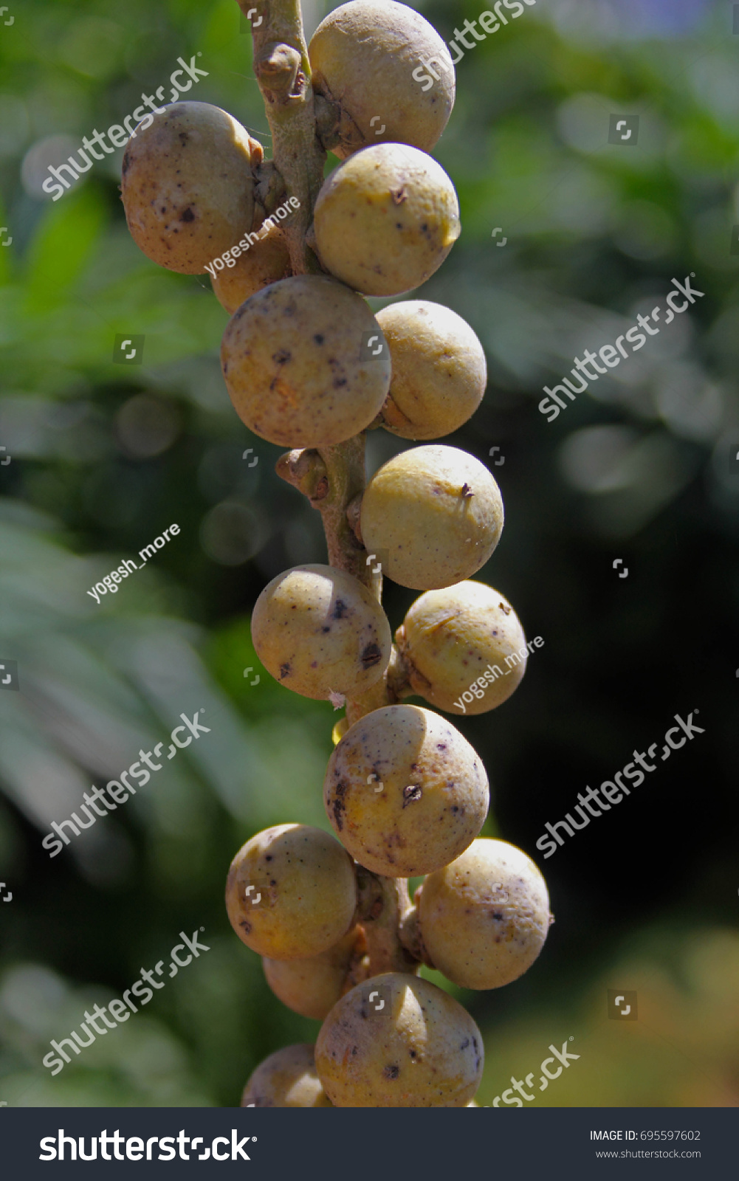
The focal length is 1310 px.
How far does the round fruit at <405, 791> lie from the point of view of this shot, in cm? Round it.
The depth of the round fruit at <405, 791> is 24 cm.
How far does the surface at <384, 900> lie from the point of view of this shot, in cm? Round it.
The depth of the surface at <384, 900> is 26 cm.
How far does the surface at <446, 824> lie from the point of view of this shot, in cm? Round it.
The depth of the surface at <446, 824> is 24 cm.
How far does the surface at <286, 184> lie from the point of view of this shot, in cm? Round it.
The depth of the surface at <286, 184> is 24 cm.
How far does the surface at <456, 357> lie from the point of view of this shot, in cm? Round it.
The depth of the surface at <456, 357> is 25 cm.
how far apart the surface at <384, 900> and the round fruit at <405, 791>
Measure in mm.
The distance of the surface at <384, 900> from the round fruit at <405, 791> is about 39 mm.
